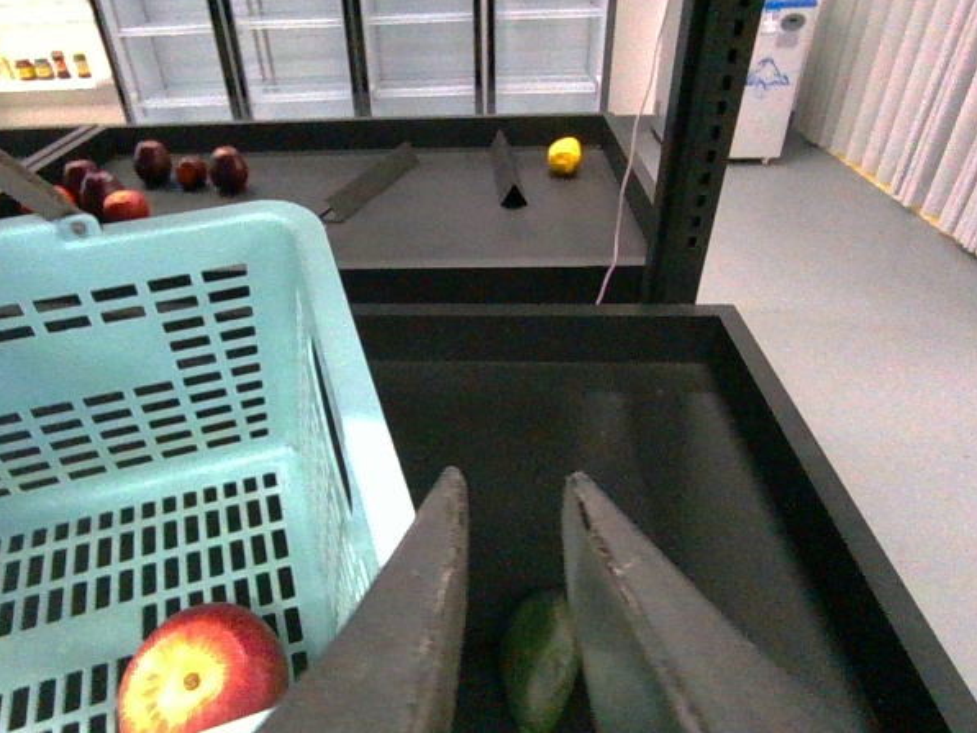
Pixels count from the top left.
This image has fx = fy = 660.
Next target the dark green oval fruit: what gripper-frame move gets the fingertips there, in m? Round it.
Right by 0.05 meters, down by 0.35 meters, forward by 0.21 meters.

